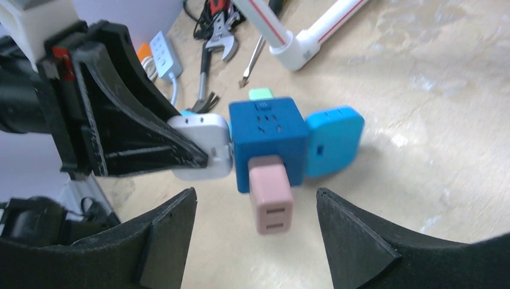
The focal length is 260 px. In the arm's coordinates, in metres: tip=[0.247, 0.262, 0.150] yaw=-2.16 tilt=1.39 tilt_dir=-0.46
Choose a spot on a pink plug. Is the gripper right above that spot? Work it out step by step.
Pink plug: at (271, 198)
Spot straight below the gripper: (284, 208)
Offset right in the image ≈ -0.007 m
Offset up in the image ≈ 0.006 m
Image right, in the arm's axes = (cos(yaw), sin(yaw)) = (cos(-2.16), sin(-2.16)) = (-0.556, -0.831)
Image up, in the arm's axes = (-sin(yaw), cos(yaw)) = (0.831, -0.556)
Move = offset right * image right + offset up * image up = -0.007 * (-0.556, -0.831) + 0.006 * (0.831, -0.556) = (0.009, 0.002) m
Goal = tip + move = (0.247, 0.262) + (0.009, 0.002) = (0.256, 0.264) m
Distance to move = sqrt(0.009^2 + 0.002^2) = 0.009 m
Lined up (within 0.02 m)? 0.009 < 0.02, so yes
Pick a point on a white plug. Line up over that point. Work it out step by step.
White plug: at (204, 127)
Spot straight below the gripper: (284, 208)
Offset right in the image ≈ -0.055 m
Offset up in the image ≈ 0.069 m
Image right, in the arm's axes = (cos(yaw), sin(yaw)) = (cos(-2.16), sin(-2.16)) = (-0.556, -0.831)
Image up, in the arm's axes = (-sin(yaw), cos(yaw)) = (0.831, -0.556)
Move = offset right * image right + offset up * image up = -0.055 * (-0.556, -0.831) + 0.069 * (0.831, -0.556) = (0.088, 0.007) m
Goal = tip + move = (0.247, 0.262) + (0.088, 0.007) = (0.335, 0.269) m
Distance to move = sqrt(0.088^2 + 0.007^2) = 0.088 m
Lined up to begin with (within 0.02 m)? 0.088 >= 0.02, so no
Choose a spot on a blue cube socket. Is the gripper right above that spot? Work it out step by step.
Blue cube socket: at (270, 127)
Spot straight below the gripper: (284, 208)
Offset right in the image ≈ -0.006 m
Offset up in the image ≈ 0.062 m
Image right, in the arm's axes = (cos(yaw), sin(yaw)) = (cos(-2.16), sin(-2.16)) = (-0.556, -0.831)
Image up, in the arm's axes = (-sin(yaw), cos(yaw)) = (0.831, -0.556)
Move = offset right * image right + offset up * image up = -0.006 * (-0.556, -0.831) + 0.062 * (0.831, -0.556) = (0.055, -0.029) m
Goal = tip + move = (0.247, 0.262) + (0.055, -0.029) = (0.302, 0.233) m
Distance to move = sqrt(0.055^2 + (-0.029)^2) = 0.062 m
Lined up (within 0.02 m)? 0.062 >= 0.02, so no
